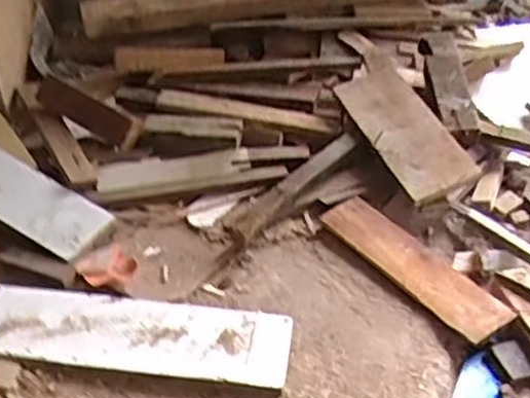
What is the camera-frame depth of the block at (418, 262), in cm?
106.8
